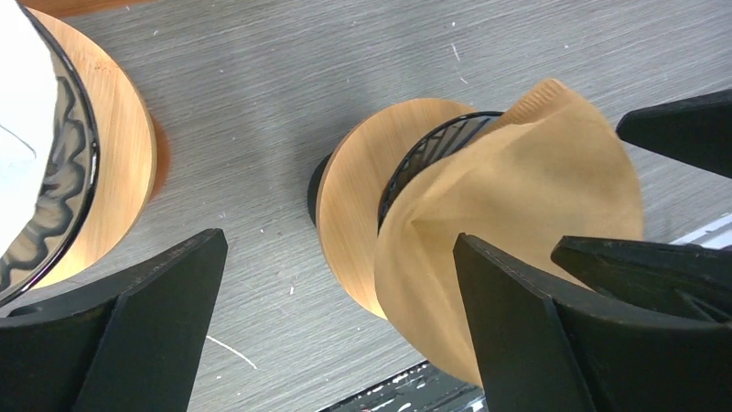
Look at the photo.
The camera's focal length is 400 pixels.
### Please estimate how far the pale paper filter @ <536, 185> lies ahead of the gripper tips along its pointing axis.
0.8 cm

### Which way must you shift to be aligned with the pale paper filter @ <536, 185>: left or right?
a. right
b. left
a

